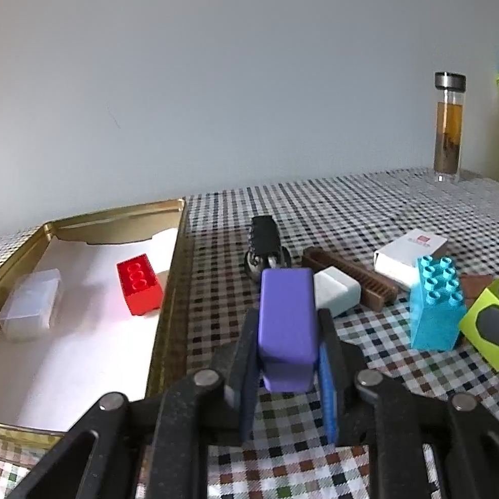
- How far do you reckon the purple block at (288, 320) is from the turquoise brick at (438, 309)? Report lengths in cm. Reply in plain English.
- Approximately 11.7 cm.
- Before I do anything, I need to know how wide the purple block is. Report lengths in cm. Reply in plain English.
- Probably around 1.9 cm.
